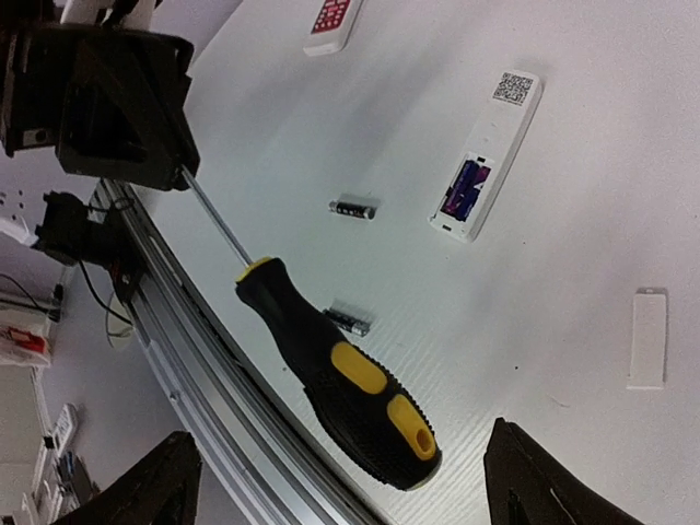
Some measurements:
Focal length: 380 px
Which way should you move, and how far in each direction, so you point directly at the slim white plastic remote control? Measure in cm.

right: 10.5, up: 4.7

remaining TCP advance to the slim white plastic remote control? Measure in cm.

20.3

